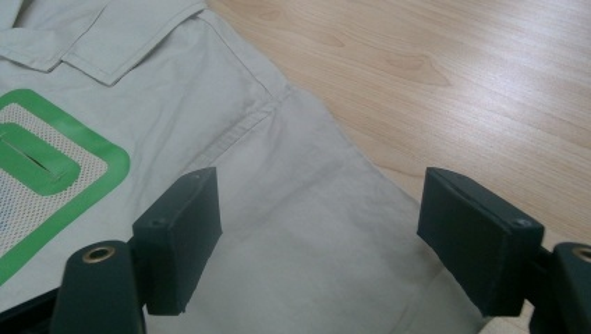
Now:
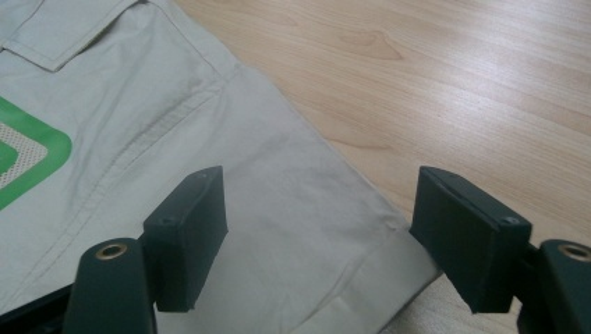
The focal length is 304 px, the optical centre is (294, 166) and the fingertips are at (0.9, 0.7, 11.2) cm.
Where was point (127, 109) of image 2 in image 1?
[186, 128]
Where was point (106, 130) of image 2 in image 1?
[165, 148]
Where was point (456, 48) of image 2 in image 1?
[497, 73]
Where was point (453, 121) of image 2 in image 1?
[495, 148]
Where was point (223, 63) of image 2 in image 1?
[274, 83]
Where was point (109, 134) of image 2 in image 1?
[168, 153]
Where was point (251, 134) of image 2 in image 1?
[306, 158]
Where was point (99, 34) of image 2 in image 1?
[152, 49]
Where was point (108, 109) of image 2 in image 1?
[165, 126]
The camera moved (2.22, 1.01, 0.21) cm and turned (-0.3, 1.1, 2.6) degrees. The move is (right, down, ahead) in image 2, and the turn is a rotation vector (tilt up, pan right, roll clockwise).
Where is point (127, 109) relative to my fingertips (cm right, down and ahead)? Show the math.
Same point in image 1: (186, 128)
Lens distortion: small
Corrected for the turn = (186, 128) rotated by (0.3, -1.1, -2.6) degrees = (178, 131)
Disparity in x = 178 - 127 = 51 px
Pixels from centre = 178 - 294 = -116 px
Depth = (focal length * move right - pixels from centre * move ahead) / disparity = (304 * 2.22 - (-116) * 0.21) / 51 = (674.88 - (-24.36)) / 51 = 699.24 / 51 = 13.7 cm
Right of the camera = (x - centre x) * depth / focal length = (127 - 294) * 13.7 / 304 = -7.5 cm
Down from the camera = (y - centre y) * depth / focal length = (109 - 166) * 13.7 / 304 = -2.6 cm
From the fingertips = (right, down, depth) - fingertips = (-7.5, -2.6, 13.7) - (0.9, 0.7, 11.2) = (-8.4, -3.3, 2.5) cm
Between the fingers? no
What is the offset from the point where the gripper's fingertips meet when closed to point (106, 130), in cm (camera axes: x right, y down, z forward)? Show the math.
Same point in image 1: (165, 148)
Lens distortion: small
Corrected for the turn = (165, 148) rotated by (0.3, -1.1, -2.6) degrees = (157, 152)
Disparity in x = 157 - 106 = 51 px
Pixels from centre = 157 - 294 = -137 px
Depth = (focal length * move right - pixels from centre * move ahead) / disparity = (304 * 2.22 - (-137) * 0.21) / 51 = (674.88 - (-28.77)) / 51 = 703.65 / 51 = 13.8 cm
Right of the camera = (x - centre x) * depth / focal length = (106 - 294) * 13.8 / 304 = -8.5 cm
Down from the camera = (y - centre y) * depth / focal length = (130 - 166) * 13.8 / 304 = -1.6 cm
From the fingertips = (right, down, depth) - fingertips = (-8.5, -1.6, 13.8) - (0.9, 0.7, 11.2) = (-9.4, -2.3, 2.6) cm
Between the fingers? no
